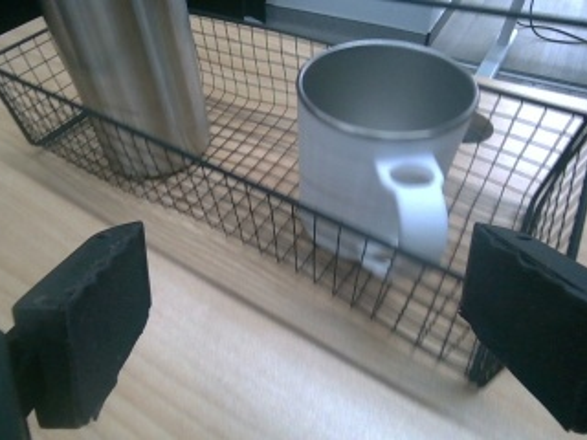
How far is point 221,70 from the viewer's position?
40.7 centimetres

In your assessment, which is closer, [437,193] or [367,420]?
[437,193]

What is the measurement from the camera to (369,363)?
211mm

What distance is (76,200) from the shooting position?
29.1 cm

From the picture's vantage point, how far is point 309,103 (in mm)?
182

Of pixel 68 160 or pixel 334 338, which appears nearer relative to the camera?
pixel 334 338

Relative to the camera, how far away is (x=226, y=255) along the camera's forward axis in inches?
10.11

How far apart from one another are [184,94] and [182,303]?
5.74 inches

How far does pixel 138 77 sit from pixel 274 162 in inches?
4.52

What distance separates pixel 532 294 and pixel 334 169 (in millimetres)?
123

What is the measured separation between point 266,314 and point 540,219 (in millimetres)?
187

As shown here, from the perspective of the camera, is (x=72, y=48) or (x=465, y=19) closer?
(x=72, y=48)

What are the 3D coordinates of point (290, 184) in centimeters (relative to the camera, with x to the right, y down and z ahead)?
(-0.2, -2.7, 29.7)

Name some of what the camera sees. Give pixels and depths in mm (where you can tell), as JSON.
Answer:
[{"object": "tumbler", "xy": [134, 74], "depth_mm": 246}, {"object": "mesh", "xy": [250, 211]}, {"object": "mug", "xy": [382, 156], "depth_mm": 175}]

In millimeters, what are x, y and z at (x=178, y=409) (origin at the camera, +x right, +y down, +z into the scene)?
(-58, 95, 196)

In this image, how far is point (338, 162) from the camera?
0.187 metres

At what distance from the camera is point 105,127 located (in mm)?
269

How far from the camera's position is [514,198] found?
28.5 cm
